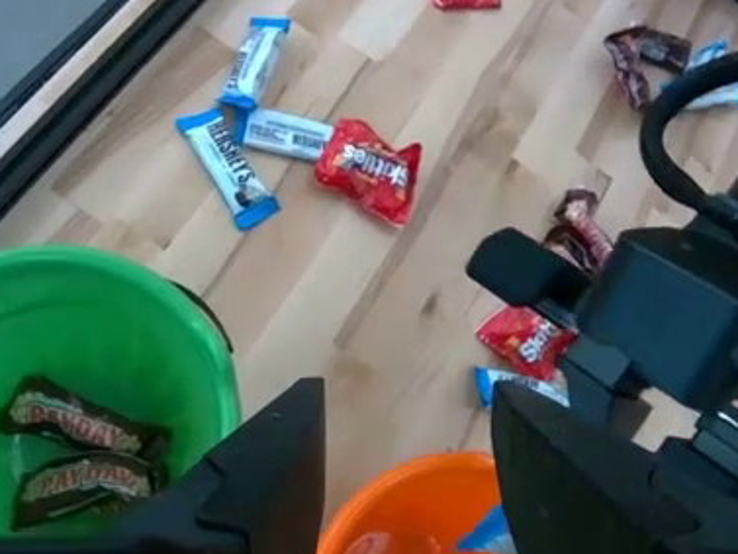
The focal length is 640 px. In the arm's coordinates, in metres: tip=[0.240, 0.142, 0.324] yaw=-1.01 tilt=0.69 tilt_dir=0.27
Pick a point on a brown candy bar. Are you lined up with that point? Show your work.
Brown candy bar: at (49, 414)
Where the gripper would land if lowered vertically: (257, 473)
Error right in the picture ≈ -0.125 m
Error up in the picture ≈ 0.031 m
Picture right, in the arm's axes = (cos(yaw), sin(yaw)) = (cos(-1.01), sin(-1.01)) = (0.532, -0.847)
Picture up, in the arm's axes = (-sin(yaw), cos(yaw)) = (0.847, 0.532)
Move = error right × picture right + error up × picture up = -0.125 × (0.532, -0.847) + 0.031 × (0.847, 0.532) = (-0.040, 0.122) m
Target = tip + move = (0.240, 0.142) + (-0.040, 0.122) = (0.200, 0.264) m
Distance to move = √((-0.040)² + 0.122²) = 0.128 m
Lined up (within 0.02 m)? 0.128 ≥ 0.02, so no
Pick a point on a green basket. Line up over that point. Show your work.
Green basket: at (59, 312)
Where the gripper would land if lowered vertically: (257, 473)
Error right in the picture ≈ -0.115 m
Error up in the picture ≈ 0.079 m
Picture right, in the arm's axes = (cos(yaw), sin(yaw)) = (cos(-1.01), sin(-1.01)) = (0.532, -0.847)
Picture up, in the arm's axes = (-sin(yaw), cos(yaw)) = (0.847, 0.532)
Move = error right × picture right + error up × picture up = -0.115 × (0.532, -0.847) + 0.079 × (0.847, 0.532) = (0.006, 0.139) m
Target = tip + move = (0.240, 0.142) + (0.006, 0.139) = (0.246, 0.281) m
Distance to move = √(0.006² + 0.139²) = 0.139 m
Lined up before the move (within 0.02 m)? 0.139 ≥ 0.02, so no
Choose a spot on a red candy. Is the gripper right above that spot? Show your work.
Red candy: at (363, 169)
Where the gripper would land if lowered vertically: (257, 473)
Error right in the picture ≈ 0.067 m
Error up in the picture ≈ 0.220 m
Picture right, in the arm's axes = (cos(yaw), sin(yaw)) = (cos(-1.01), sin(-1.01)) = (0.532, -0.847)
Picture up, in the arm's axes = (-sin(yaw), cos(yaw)) = (0.847, 0.532)
Move = error right × picture right + error up × picture up = 0.067 × (0.532, -0.847) + 0.220 × (0.847, 0.532) = (0.222, 0.060) m
Target = tip + move = (0.240, 0.142) + (0.222, 0.060) = (0.462, 0.202) m
Distance to move = √(0.222² + 0.060²) = 0.230 m
Lined up (within 0.02 m)? 0.230 ≥ 0.02, so no
